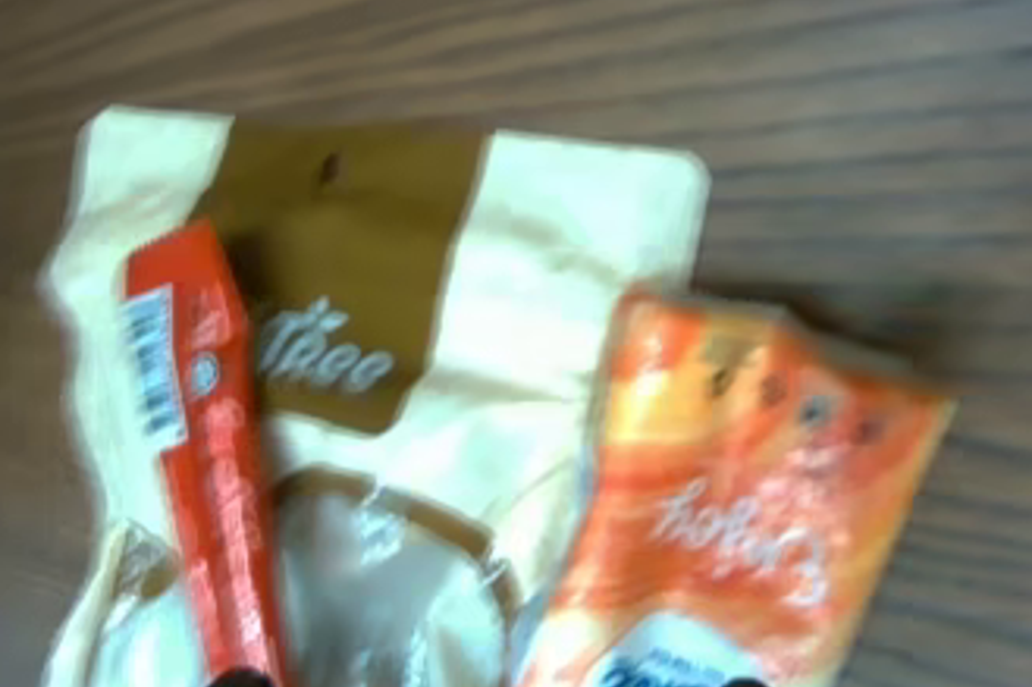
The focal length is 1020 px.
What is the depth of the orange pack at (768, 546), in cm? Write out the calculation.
Real span ≈ 4.5 cm
Opposite edges: (593, 498), (878, 576)
Span in the image = √((878 − 593)² + (576 − 498)²) = 295 px
Depth = focal length × real span / span in the image = 1020 × 4.5 / 295 = 15.6 cm
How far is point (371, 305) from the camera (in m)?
0.203
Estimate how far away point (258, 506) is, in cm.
19.5
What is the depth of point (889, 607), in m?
0.180
